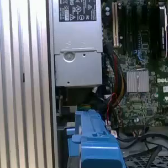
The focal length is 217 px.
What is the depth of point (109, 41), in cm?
43.4
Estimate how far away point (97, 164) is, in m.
0.097
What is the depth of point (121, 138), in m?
0.440
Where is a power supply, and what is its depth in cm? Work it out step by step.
Position in the image: (76, 24)
Edges: (52, 26), (101, 23)
Span in pixels = sqrt((101 - 52)**2 + (26 - 23)**2) = 49 px
Physical span ~ 6.5 cm
Distance from the camera = focal length * physical span / span in pixels = 217 * 6.5 / 49 = 28.8 cm
